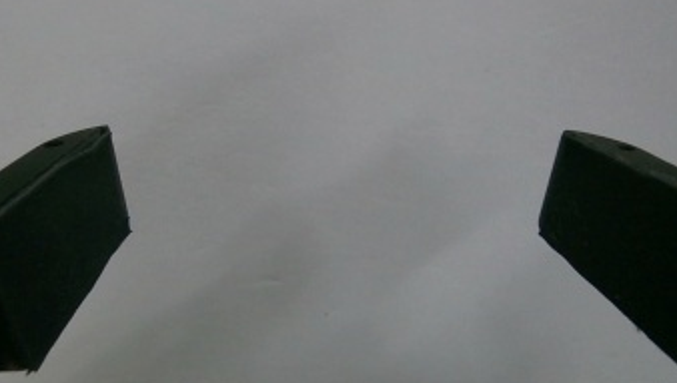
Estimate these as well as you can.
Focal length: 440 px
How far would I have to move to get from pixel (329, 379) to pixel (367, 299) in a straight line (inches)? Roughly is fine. ~1 in.
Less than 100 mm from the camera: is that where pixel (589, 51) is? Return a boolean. False
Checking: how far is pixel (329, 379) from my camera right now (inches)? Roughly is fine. ~5 in.
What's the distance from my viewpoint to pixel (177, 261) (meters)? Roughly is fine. ~0.15 m.
